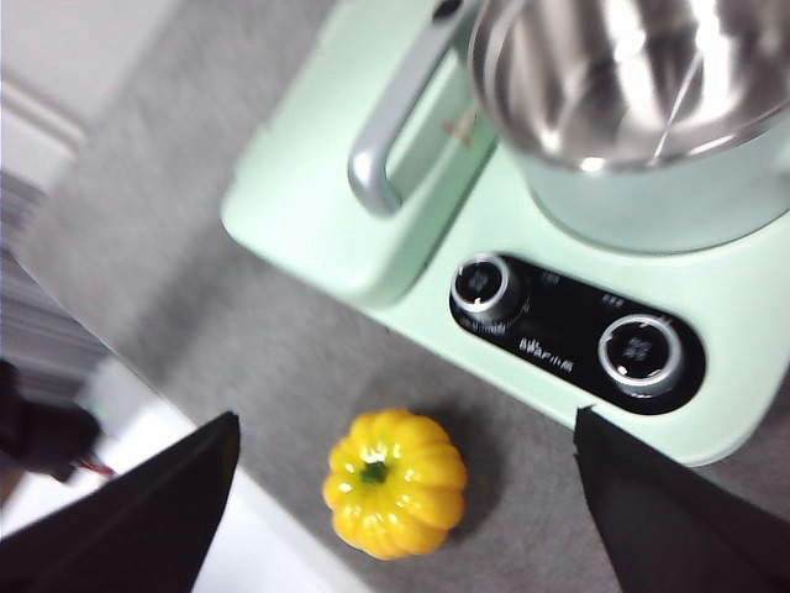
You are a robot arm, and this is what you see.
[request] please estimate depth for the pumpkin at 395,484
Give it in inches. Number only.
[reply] 11.8
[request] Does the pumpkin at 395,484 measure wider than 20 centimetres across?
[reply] no
